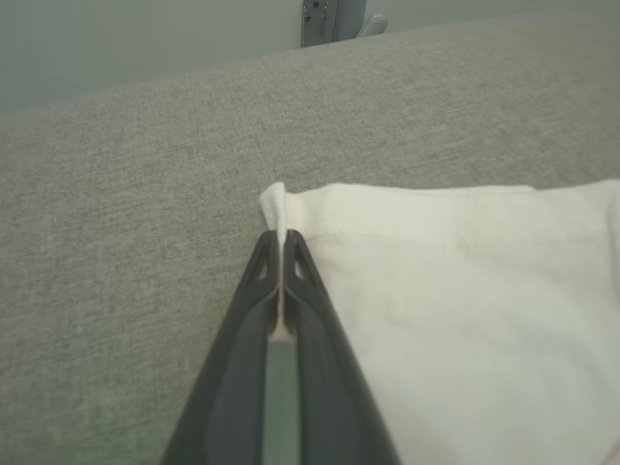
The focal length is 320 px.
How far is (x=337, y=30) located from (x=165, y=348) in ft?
1.694

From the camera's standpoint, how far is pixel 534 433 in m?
0.081

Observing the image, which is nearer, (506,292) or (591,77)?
(506,292)

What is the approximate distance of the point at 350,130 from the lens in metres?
0.129

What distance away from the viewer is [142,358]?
0.082 m

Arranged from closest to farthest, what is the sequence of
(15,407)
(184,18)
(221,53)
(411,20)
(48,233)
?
(15,407) → (48,233) → (184,18) → (221,53) → (411,20)

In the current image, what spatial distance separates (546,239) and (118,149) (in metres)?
0.157

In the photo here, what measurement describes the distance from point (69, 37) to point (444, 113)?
0.435 metres

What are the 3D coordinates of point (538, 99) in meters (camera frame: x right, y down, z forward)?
(0.100, -0.058, 0.146)

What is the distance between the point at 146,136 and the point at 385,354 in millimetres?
118

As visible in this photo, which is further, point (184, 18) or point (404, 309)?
point (184, 18)

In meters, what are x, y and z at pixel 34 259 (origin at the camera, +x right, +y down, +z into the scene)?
(-0.090, 0.009, 0.091)

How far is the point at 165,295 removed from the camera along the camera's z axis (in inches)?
3.56

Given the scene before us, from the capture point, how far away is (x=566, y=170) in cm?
12.6

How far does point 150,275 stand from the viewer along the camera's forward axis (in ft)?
0.304

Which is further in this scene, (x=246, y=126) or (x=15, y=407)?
(x=246, y=126)

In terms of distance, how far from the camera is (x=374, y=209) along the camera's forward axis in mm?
109

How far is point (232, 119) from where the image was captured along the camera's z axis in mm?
129

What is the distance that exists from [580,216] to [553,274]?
0.096 feet

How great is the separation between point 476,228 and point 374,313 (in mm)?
47

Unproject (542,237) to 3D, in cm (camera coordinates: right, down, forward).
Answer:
(7.4, 0.2, 10.9)

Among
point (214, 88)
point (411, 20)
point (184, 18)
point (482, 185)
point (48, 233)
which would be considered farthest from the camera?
point (411, 20)

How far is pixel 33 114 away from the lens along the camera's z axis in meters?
0.127
